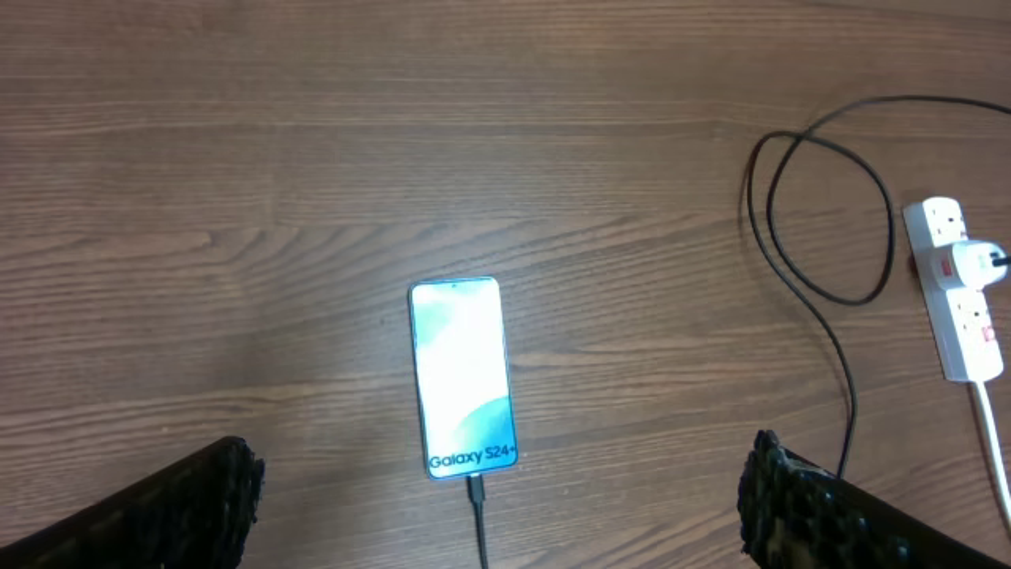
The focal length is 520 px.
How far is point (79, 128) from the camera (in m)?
0.387
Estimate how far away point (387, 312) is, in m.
0.424
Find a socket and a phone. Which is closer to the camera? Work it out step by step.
Socket: pixel (935, 222), depth ≈ 57.1 cm
Phone: pixel (462, 361), depth ≈ 42.4 cm
Depths: 42.4 < 57.1
Closer: phone
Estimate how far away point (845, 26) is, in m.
0.623
